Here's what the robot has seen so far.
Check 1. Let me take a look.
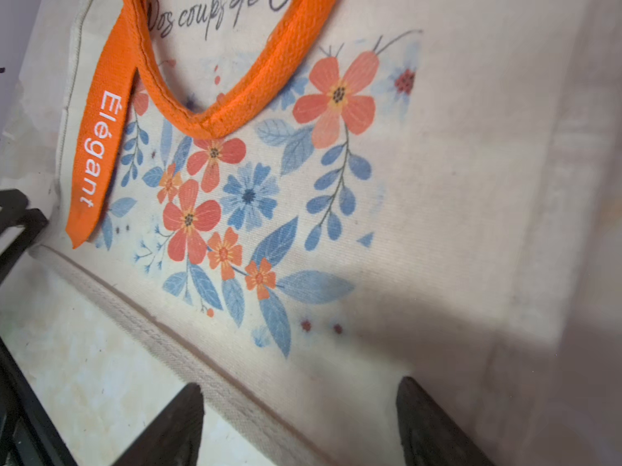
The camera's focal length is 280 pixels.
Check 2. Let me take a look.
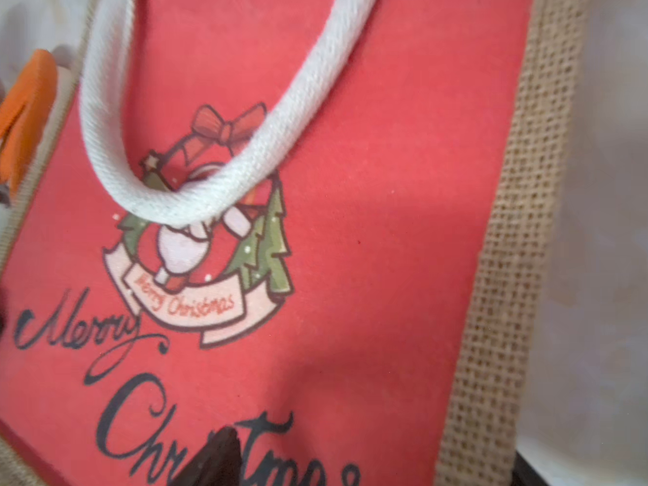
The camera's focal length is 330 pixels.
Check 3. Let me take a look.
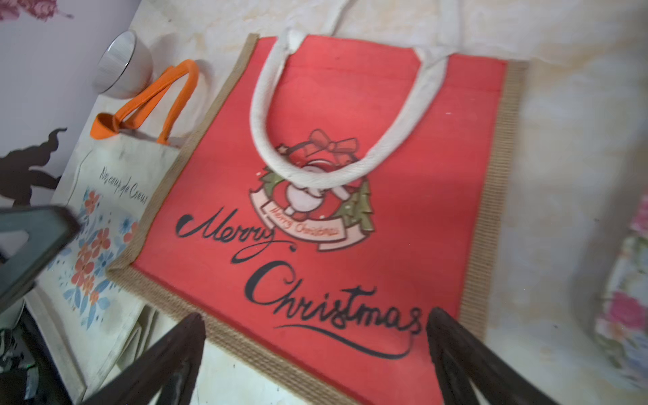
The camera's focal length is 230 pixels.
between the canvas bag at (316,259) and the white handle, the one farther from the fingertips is the white handle.
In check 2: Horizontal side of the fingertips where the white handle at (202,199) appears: left
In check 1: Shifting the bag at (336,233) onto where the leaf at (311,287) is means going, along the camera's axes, 1.0 centimeters left, 2.2 centimeters down and 0.5 centimeters forward.
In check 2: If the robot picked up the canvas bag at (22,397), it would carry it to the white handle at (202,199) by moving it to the right in the frame.
